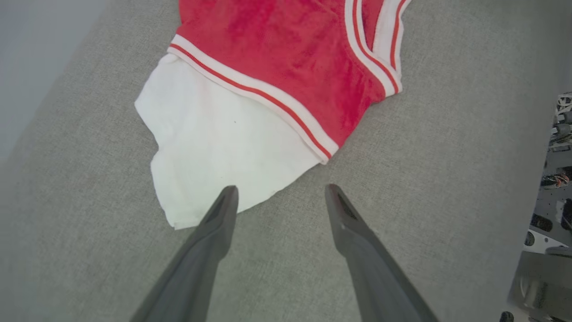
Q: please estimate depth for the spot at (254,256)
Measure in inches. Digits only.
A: 7
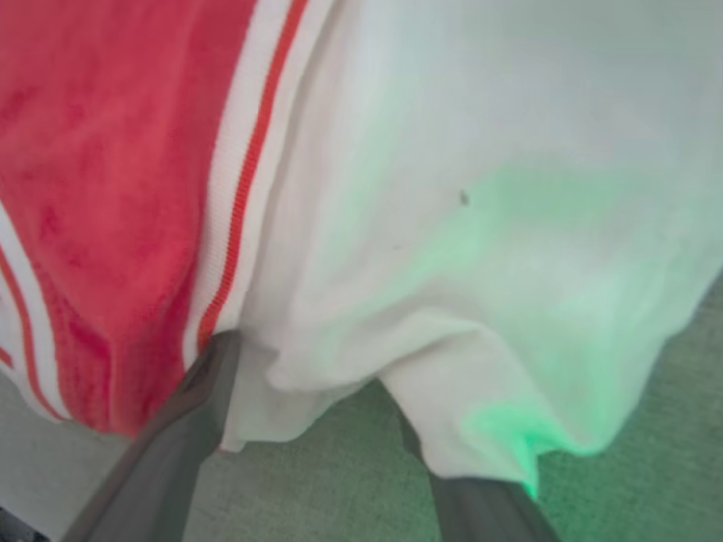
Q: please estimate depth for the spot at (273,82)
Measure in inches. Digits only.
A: 3
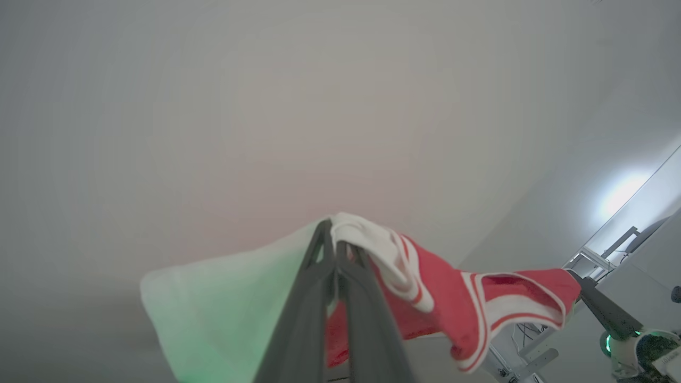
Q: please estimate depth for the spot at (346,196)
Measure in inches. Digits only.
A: 13
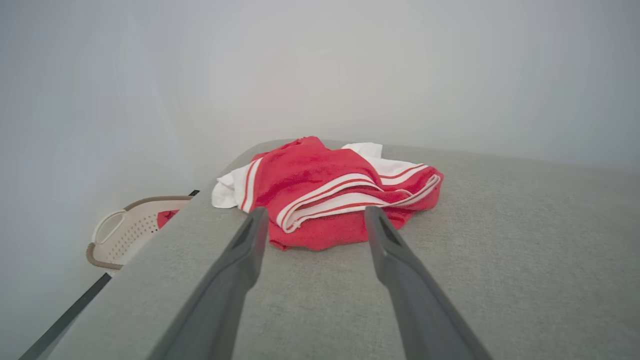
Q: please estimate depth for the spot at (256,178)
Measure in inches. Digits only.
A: 11
